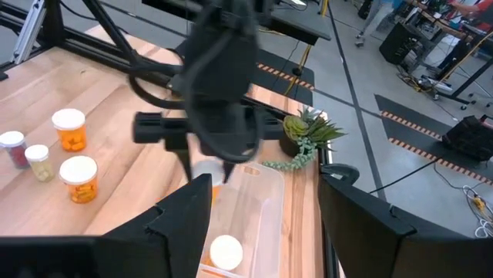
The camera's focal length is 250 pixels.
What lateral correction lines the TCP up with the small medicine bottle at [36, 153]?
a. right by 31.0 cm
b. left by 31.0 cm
b
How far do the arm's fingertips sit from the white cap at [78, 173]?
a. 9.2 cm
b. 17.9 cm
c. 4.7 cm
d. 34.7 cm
d
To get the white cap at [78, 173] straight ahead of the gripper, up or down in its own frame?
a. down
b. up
a
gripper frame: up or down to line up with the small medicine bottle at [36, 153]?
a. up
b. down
b
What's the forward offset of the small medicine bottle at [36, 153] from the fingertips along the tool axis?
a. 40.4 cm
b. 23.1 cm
b
